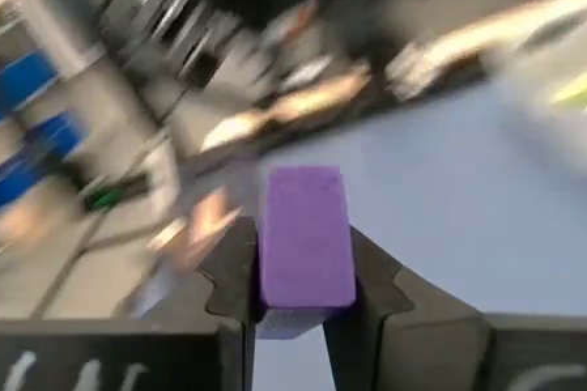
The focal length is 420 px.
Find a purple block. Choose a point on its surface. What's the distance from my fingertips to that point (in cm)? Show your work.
Where the fingertips would meet: at (278, 232), depth ≈ 10.9 cm
Purple block: at (305, 237), depth ≈ 7.1 cm
Ahead = object depth - fingertip depth = 7.1 - 10.9 = -3.8 cm
Right of the fingertips ≈ 0.1 cm
Down from the fingertips ≈ -0.6 cm
Straight-line distance = sqrt(ahead^2 + right^2 + down^2) = sqrt((-3.8)^2 + 0.1^2 + (-0.6)^2) = 3.8 cm
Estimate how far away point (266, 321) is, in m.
0.08
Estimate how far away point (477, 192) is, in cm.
43.5
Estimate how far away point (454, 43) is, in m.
0.69
